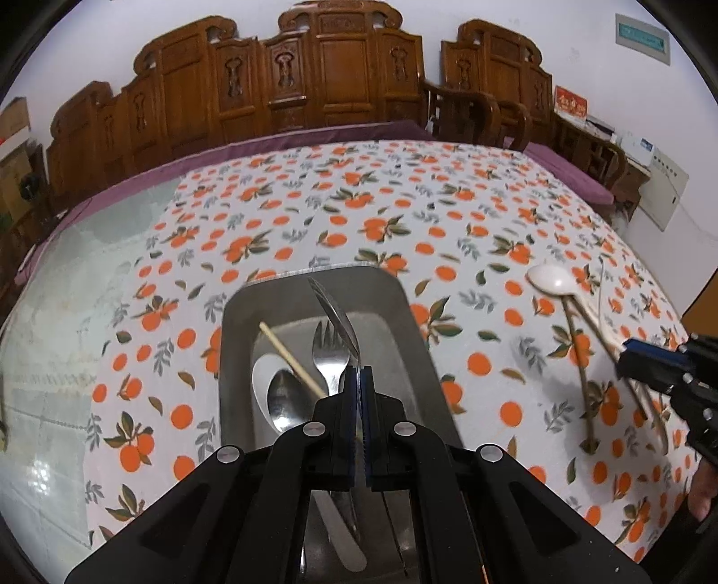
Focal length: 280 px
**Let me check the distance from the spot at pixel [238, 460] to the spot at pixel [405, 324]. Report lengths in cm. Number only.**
14.3

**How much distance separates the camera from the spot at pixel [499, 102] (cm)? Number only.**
61.9

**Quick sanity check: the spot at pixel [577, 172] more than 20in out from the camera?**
yes

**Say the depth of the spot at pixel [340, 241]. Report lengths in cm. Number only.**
29.9

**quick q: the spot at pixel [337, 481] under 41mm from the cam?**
no

